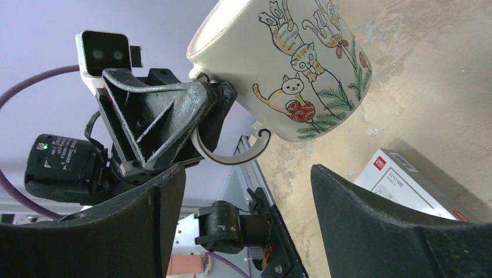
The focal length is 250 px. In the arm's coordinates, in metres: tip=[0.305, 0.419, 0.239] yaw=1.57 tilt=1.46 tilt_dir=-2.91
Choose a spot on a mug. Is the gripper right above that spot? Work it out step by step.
Mug: pixel (277, 47)
Where the gripper would land: (450, 197)
Offset right in the image ≈ 0.035 m (measured parallel to the ground, though from here the point appears left of the landing spot)
Offset up in the image ≈ 0.065 m
Image right, in the arm's axes = (cos(yaw), sin(yaw)) = (cos(1.57), sin(1.57)) = (0.001, 1.000)
Image up, in the arm's axes = (-sin(yaw), cos(yaw)) = (-1.000, 0.001)
Move = offset right * image right + offset up * image up = 0.035 * (0.001, 1.000) + 0.065 * (-1.000, 0.001) = (-0.065, 0.035) m
Target = tip + move = (0.305, 0.419) + (-0.065, 0.035) = (0.240, 0.454) m
Length of the move = sqrt((-0.065)^2 + 0.035^2) = 0.074 m
Lined up (within 0.02 m)? 0.074 >= 0.02, so no
